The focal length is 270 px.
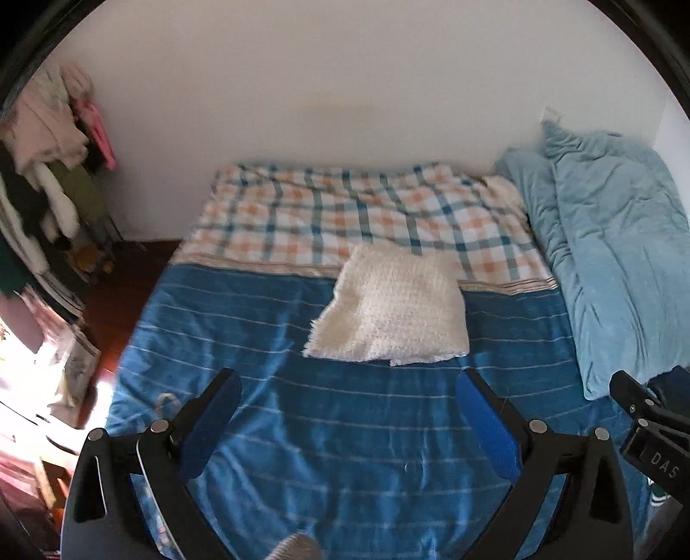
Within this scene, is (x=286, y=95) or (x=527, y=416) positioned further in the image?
(x=286, y=95)

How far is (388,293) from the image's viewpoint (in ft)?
1.773

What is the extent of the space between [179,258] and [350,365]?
0.584m

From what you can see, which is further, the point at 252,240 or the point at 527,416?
the point at 252,240

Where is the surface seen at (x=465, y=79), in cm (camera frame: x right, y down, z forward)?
(40.7, -71.7, 60.8)

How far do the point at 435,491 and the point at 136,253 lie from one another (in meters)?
2.043

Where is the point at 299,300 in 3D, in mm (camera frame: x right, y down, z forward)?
(-106, 20, 618)

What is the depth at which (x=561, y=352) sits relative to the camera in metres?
0.504

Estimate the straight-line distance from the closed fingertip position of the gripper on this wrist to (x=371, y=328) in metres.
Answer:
0.383

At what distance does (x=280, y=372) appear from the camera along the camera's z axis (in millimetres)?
506

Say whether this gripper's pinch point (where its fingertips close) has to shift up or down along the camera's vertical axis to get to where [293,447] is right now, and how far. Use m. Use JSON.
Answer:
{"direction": "down", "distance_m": 0.249}

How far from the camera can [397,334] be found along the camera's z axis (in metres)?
0.495

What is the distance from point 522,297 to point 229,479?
81.4 cm

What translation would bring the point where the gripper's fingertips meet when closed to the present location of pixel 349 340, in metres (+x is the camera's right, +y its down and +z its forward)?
(0.010, 0.060, 0.376)

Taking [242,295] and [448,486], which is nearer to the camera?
[448,486]

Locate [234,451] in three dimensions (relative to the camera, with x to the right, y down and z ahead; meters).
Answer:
(-0.209, 0.301, 0.403)

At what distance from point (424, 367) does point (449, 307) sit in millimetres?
137

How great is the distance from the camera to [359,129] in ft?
2.741

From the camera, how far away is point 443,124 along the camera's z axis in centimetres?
76.7

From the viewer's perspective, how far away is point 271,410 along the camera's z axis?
0.457 meters

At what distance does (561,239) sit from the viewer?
627 mm

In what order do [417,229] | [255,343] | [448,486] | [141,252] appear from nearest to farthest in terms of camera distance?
1. [448,486]
2. [255,343]
3. [417,229]
4. [141,252]

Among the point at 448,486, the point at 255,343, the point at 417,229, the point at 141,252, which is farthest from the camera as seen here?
the point at 141,252

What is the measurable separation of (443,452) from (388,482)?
120 millimetres

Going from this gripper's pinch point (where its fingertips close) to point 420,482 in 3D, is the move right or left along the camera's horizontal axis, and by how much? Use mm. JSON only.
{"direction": "right", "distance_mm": 138}

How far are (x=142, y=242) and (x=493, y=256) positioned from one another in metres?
1.995

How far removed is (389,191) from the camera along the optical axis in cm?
86.1
